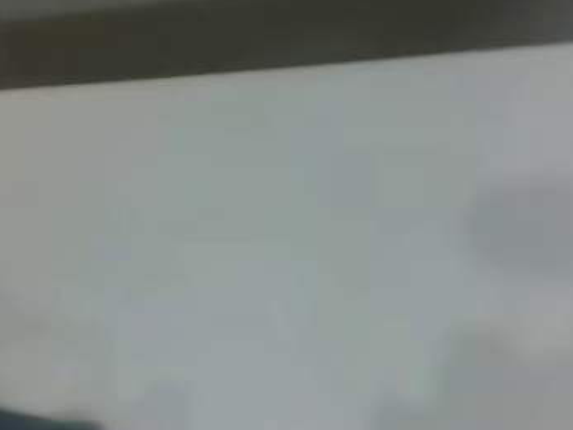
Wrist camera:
Query: Distance of point (562, 419) from the lens?
Result: 35.4 centimetres.
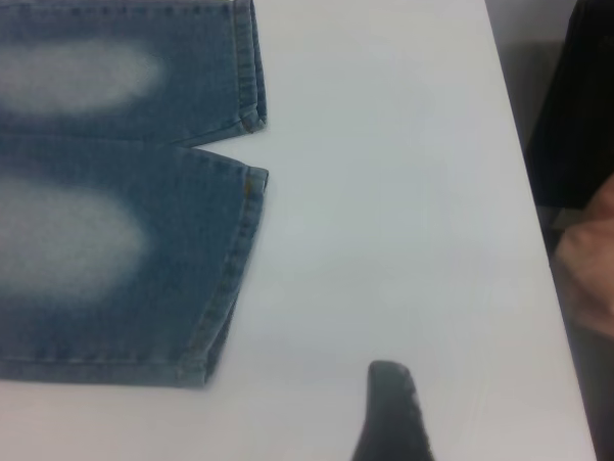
Query: Distance of point (512, 26) from the lens?
Result: 91.3 centimetres.
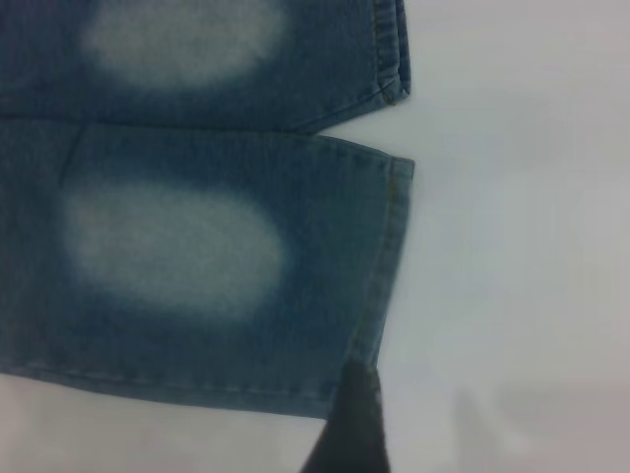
Query: Distance of point (549, 353) from the lens?
Result: 39.8 centimetres.
